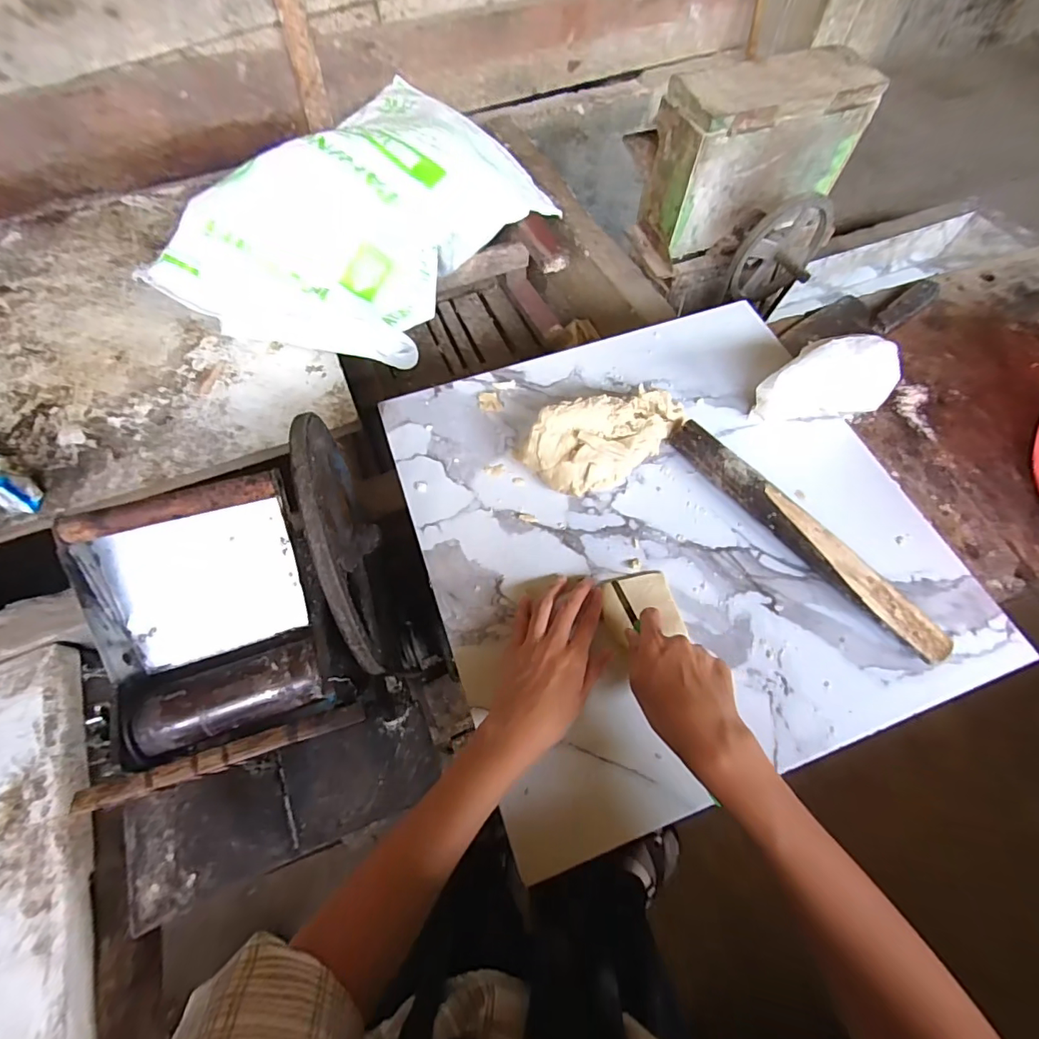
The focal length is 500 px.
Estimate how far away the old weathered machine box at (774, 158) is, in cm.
89.9
